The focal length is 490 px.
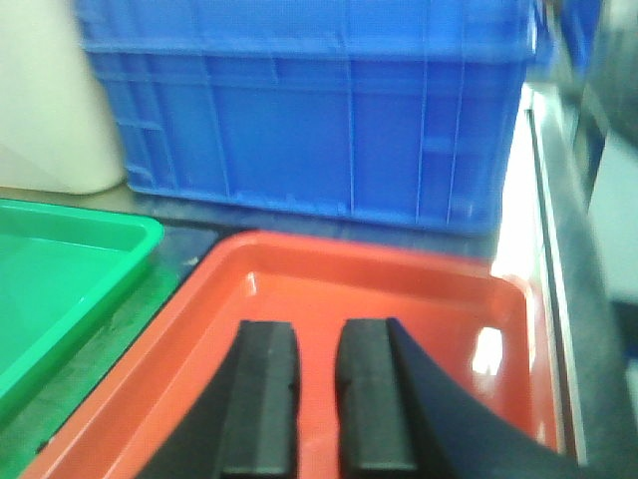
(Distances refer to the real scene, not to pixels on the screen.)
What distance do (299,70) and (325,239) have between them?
15.4 centimetres

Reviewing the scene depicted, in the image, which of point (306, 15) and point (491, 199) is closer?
point (306, 15)

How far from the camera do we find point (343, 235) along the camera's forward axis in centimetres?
46.9

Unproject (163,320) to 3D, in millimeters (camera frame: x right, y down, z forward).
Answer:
(-108, 67, 343)

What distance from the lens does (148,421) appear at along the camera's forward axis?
1.015 feet

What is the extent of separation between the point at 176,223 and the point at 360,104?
226mm

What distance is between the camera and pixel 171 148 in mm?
517

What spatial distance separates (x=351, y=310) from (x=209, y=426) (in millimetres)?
306

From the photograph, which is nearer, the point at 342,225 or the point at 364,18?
the point at 364,18

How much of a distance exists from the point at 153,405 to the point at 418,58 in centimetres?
31.6

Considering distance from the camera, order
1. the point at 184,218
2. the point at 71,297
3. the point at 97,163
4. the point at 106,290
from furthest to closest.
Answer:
the point at 97,163
the point at 184,218
the point at 71,297
the point at 106,290

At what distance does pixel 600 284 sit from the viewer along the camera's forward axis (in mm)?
358

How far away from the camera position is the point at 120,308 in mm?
403

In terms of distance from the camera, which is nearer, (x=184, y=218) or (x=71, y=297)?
(x=71, y=297)

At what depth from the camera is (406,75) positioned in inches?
15.74

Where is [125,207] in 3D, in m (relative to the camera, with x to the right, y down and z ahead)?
(-0.213, -0.019, 0.543)

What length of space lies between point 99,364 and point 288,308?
0.463ft

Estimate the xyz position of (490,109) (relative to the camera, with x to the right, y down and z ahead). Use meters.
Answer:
(0.137, -0.092, 0.394)

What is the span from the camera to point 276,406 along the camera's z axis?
86 millimetres

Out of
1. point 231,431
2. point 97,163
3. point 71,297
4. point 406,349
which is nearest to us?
point 231,431

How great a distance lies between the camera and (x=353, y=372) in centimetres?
9.6

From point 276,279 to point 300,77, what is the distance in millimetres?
177

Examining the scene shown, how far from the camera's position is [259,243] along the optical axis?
415 mm
